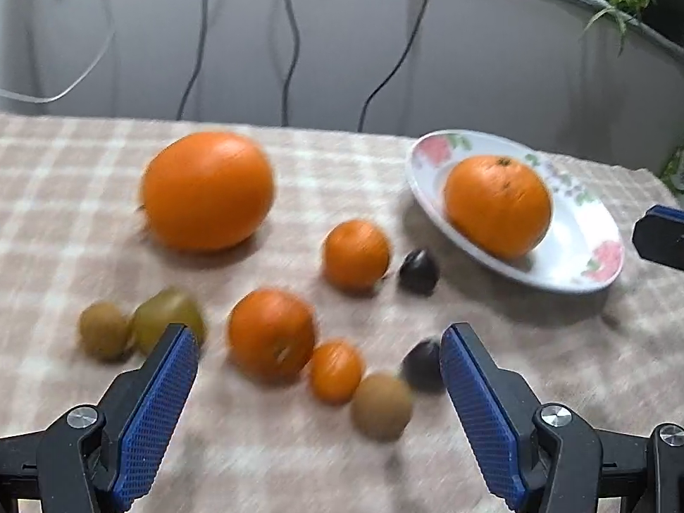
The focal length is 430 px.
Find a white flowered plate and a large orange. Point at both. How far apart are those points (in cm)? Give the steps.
White flowered plate: at (580, 255), depth ≈ 27.6 cm
Large orange: at (208, 189), depth ≈ 20.9 cm
Gap across the image ≈ 24.9 cm
Depth gap = 27.6 - 20.9 = 6.7 cm
Straight-line distance = √(gap across the image² + depth gap²) = √(24.9² + 6.7²) = 25.8 cm
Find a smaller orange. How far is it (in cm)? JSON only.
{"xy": [337, 366], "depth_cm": 17.4}
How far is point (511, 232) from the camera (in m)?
0.238
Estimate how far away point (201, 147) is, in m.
0.216
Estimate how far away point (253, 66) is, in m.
0.509
